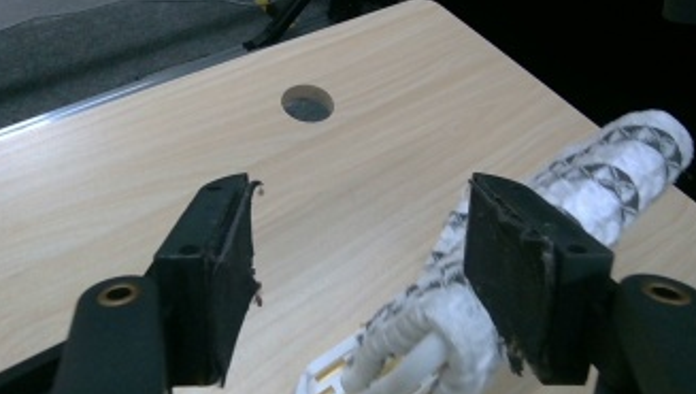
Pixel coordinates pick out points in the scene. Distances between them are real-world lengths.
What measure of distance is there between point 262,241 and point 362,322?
3.57 inches

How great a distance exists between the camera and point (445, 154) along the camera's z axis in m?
0.423

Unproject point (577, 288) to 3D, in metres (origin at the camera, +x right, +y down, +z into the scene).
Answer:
(0.032, 0.013, 0.067)

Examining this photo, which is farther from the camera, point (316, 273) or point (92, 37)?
point (92, 37)

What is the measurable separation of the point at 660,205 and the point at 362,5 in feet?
4.050

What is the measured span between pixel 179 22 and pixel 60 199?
122.2cm

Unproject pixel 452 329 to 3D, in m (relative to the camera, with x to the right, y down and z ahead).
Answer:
(0.024, 0.030, 0.108)

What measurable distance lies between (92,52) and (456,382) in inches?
55.76

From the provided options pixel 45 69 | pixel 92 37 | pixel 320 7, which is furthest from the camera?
pixel 320 7

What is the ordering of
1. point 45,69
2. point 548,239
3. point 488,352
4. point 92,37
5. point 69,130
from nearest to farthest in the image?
point 548,239 < point 488,352 < point 69,130 < point 45,69 < point 92,37

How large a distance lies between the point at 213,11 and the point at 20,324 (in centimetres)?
136.4

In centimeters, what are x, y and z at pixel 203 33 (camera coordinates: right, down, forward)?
(-44.2, -50.2, 136.7)

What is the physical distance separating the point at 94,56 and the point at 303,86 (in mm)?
1067

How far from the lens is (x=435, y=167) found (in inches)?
16.18

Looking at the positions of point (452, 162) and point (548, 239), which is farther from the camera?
point (452, 162)

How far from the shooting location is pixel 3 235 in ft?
0.977

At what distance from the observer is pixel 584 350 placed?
0.069 metres

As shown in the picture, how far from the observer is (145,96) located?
39.0 centimetres

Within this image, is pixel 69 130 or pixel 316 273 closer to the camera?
pixel 316 273

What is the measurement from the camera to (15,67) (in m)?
1.149

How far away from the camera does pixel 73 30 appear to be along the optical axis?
126.1cm

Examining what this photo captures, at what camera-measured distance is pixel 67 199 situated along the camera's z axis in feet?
1.056

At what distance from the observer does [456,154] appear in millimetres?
425
